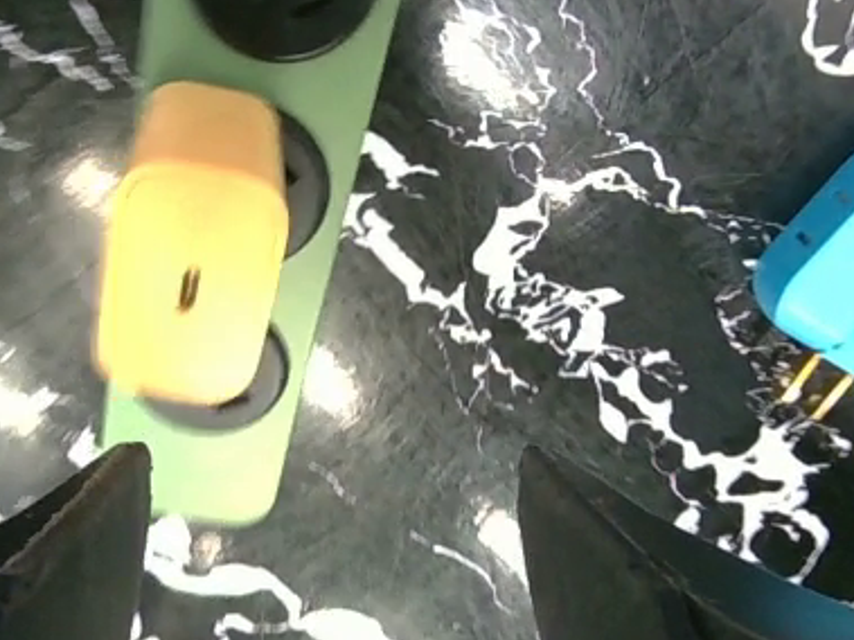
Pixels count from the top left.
- With two side-by-side cameras at this spot, which would have the smaller pixel offset between views: the green power strip or the orange plug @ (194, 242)? Return JSON.
- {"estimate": "the green power strip"}
- If a banner gradually covered the image from the bottom up, which of the green power strip or the orange plug would be hidden first? Return JSON.
- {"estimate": "the green power strip"}
- To drop the green power strip out of the shot soonest, which way should the camera pan, left or right? Return JSON.
- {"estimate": "right"}
